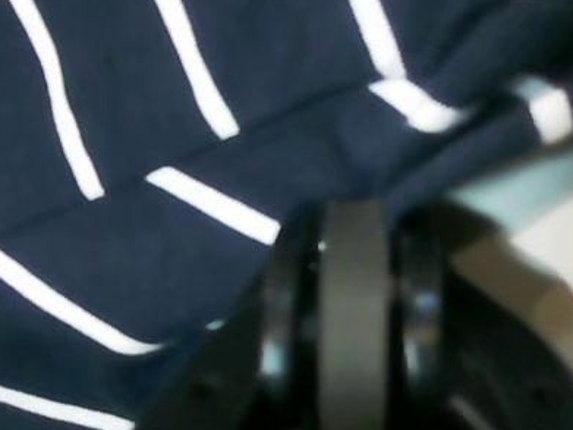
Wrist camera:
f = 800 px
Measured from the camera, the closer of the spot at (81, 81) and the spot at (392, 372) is the spot at (392, 372).
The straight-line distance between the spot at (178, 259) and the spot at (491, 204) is 52 mm.
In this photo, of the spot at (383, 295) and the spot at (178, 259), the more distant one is the spot at (178, 259).
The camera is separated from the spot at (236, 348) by 91 mm.
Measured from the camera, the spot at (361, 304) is 92 mm away.
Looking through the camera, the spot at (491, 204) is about 105 mm away.
